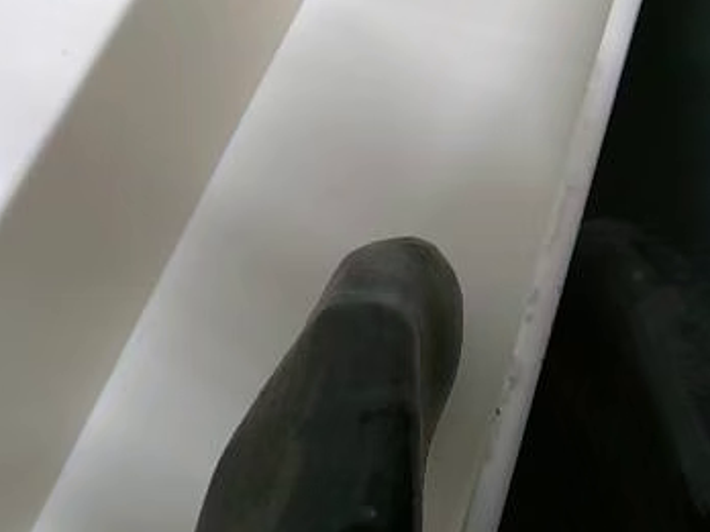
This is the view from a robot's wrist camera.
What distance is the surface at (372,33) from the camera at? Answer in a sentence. In camera coordinates, the surface at (372,33) has a depth of 0.157 meters.
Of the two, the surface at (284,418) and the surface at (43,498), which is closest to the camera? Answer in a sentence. Of the surface at (284,418) and the surface at (43,498), the shallower in depth is the surface at (284,418).
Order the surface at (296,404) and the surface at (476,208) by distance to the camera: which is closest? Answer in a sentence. The surface at (296,404) and the surface at (476,208) differ in depth, and the closer of them is the surface at (296,404).
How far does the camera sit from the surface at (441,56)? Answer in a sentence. The estimated depth of the surface at (441,56) from the camera is 0.151 meters.
